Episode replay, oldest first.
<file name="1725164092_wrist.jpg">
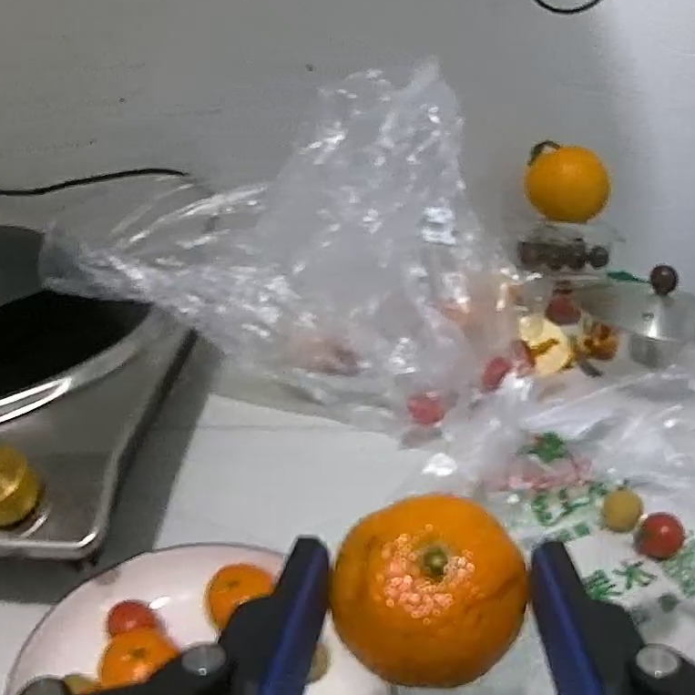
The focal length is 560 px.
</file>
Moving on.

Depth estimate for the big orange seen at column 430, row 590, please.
around 104 mm
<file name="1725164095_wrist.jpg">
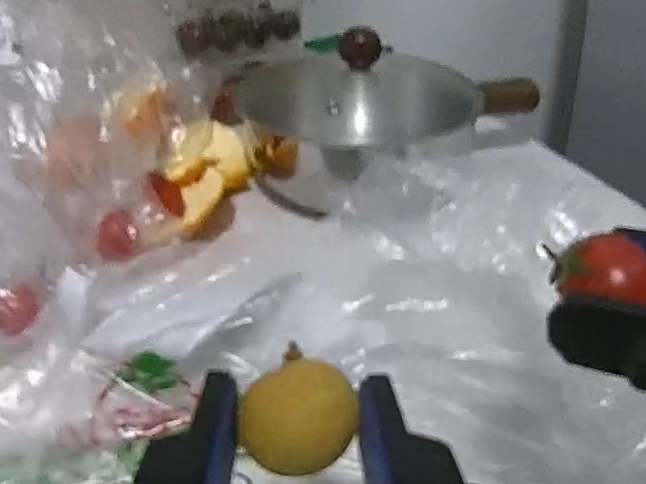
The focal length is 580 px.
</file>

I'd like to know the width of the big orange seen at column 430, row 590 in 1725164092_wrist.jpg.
around 42 mm
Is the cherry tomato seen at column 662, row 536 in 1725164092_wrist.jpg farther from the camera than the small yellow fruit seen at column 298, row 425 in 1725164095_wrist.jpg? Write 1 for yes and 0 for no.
1
